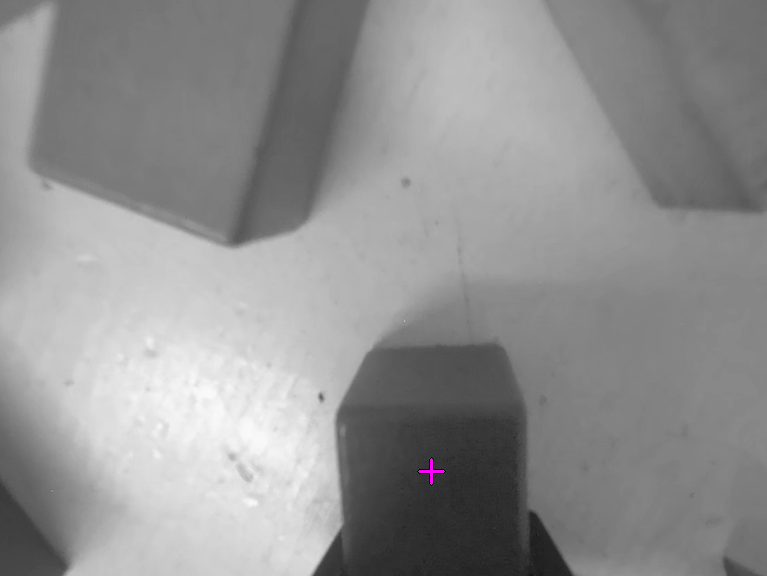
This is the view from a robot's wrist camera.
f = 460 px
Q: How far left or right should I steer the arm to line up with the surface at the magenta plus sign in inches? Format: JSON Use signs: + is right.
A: {"right_in": -0.1}
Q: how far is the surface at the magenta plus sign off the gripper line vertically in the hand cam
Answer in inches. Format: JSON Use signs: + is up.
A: {"up_in": 1.4}
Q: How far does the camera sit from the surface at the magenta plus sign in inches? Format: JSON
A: {"answer_in": 2.6}
